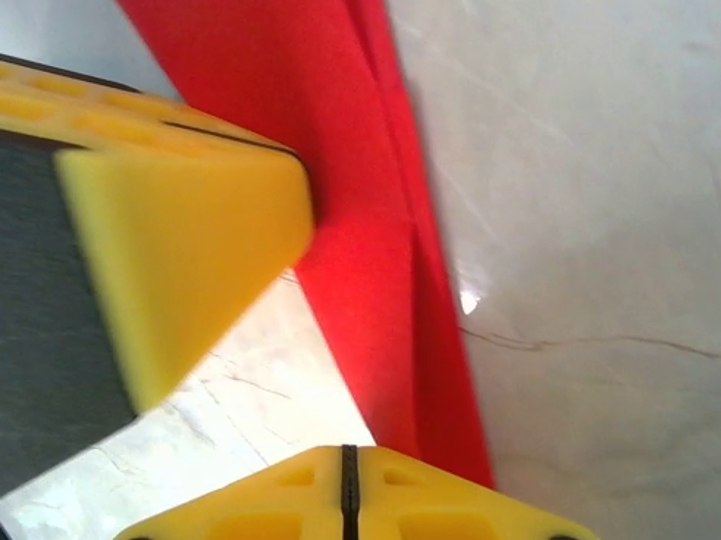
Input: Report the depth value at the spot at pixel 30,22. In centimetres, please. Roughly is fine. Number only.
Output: 14
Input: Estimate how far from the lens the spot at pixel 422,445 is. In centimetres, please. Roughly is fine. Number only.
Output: 9
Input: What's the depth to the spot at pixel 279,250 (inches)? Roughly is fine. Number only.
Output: 3
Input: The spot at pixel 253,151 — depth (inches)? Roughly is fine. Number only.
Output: 3
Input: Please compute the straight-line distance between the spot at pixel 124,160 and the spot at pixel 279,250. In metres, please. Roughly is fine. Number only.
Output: 0.03
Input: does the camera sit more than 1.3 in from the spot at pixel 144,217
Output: yes
